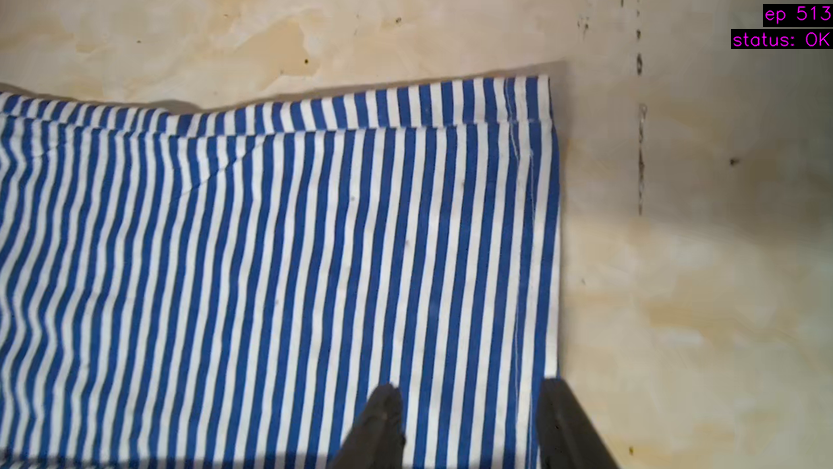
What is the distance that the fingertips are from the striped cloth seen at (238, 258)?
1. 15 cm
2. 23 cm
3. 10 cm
1. 15 cm
